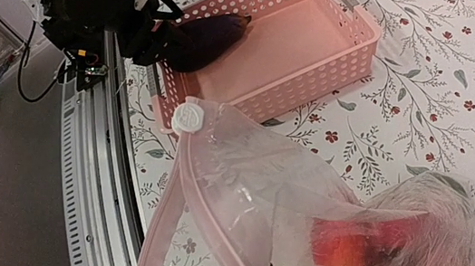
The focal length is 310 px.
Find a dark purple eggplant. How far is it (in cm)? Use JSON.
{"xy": [212, 35], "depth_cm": 44.6}
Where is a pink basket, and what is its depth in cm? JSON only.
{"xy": [305, 48], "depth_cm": 45.5}
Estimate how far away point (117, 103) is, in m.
0.51
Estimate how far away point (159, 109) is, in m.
0.37
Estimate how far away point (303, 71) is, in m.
0.34
